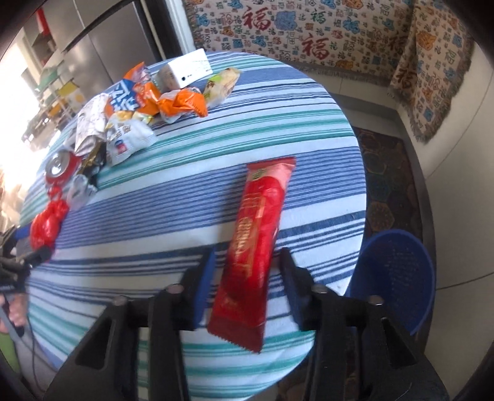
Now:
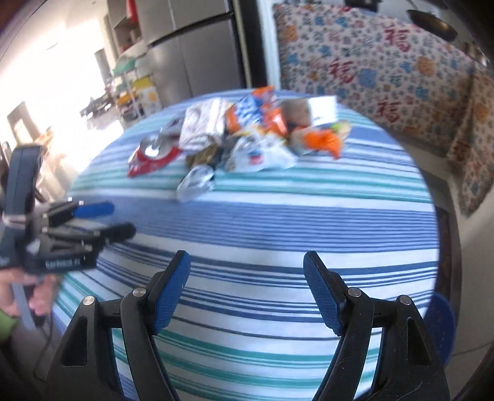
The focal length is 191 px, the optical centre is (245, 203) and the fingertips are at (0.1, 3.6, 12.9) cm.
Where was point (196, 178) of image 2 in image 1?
[77, 187]
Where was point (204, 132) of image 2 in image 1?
[88, 135]
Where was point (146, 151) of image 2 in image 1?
[53, 171]
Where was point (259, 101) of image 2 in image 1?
[131, 83]
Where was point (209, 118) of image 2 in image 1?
[90, 120]
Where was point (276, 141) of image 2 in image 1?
[135, 122]
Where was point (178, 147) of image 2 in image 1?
[76, 155]
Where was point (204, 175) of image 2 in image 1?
[82, 182]
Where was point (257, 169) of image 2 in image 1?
[127, 156]
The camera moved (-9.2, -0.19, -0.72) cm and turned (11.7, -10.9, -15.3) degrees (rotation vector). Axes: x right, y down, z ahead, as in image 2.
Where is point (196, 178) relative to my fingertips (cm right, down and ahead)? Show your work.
In image 1: (77, 187)
Lens distortion: too large to triangulate
Depth by eye ≈ 18.8 cm
Right of the camera = (x - centre x) × depth / focal length = (196 - 245) × 18.8 / 191 = -4.8 cm
Down from the camera = (y - centre y) × depth / focal length = (178 - 203) × 18.8 / 191 = -2.5 cm
Offset = (right, down, depth) - fingertips = (-4.8, -2.5, 18.8) - (0.1, 3.6, 12.9) = (-4.9, -6.1, 5.9) cm
Between the fingers? no
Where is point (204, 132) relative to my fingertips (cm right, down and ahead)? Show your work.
In image 1: (88, 135)
Lens distortion: too large to triangulate
Depth by eye ≈ 23.7 cm
Right of the camera ≈ -5.4 cm
Down from the camera ≈ -9.4 cm
Offset = (right, down, depth) - fingertips = (-5.4, -9.4, 23.7) - (0.1, 3.6, 12.9) = (-5.5, -13.0, 10.8) cm
Between the fingers? no
